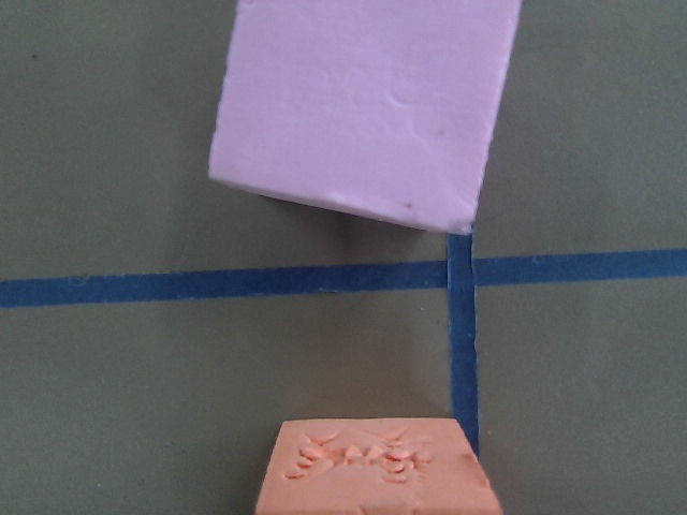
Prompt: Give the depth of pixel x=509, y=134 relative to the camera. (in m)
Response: 0.172 metres

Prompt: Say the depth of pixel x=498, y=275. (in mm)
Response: 176 millimetres

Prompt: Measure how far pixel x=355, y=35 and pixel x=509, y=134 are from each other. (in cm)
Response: 8.2 centimetres

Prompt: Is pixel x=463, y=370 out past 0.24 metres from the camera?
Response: No

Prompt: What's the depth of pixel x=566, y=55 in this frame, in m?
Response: 0.170 metres

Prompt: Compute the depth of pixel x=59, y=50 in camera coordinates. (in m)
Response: 0.169 metres

